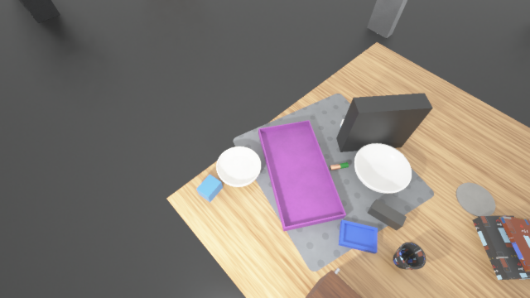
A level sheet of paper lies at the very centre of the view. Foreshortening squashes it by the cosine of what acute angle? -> approximately 33°
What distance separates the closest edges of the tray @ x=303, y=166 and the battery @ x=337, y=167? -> approximately 1 centimeter
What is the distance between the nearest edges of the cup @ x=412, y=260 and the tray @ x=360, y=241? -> approximately 4 centimeters
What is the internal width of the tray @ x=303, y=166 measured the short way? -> approximately 15 centimeters
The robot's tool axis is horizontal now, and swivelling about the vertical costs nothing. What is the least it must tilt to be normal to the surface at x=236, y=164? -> approximately 90°
